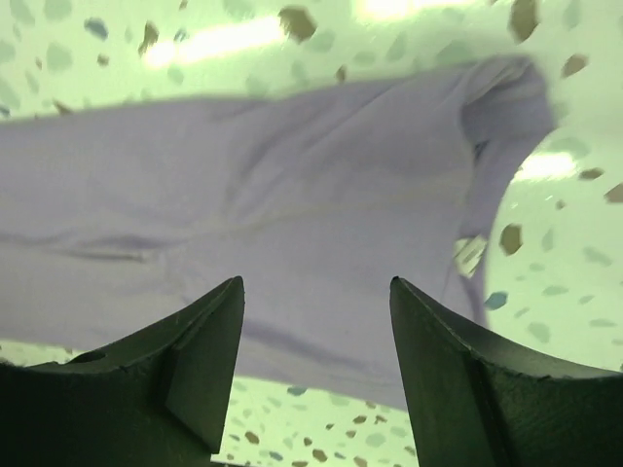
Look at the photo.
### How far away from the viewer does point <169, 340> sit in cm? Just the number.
8.6

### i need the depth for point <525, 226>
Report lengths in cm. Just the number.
22.5

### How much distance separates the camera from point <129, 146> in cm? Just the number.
26.2

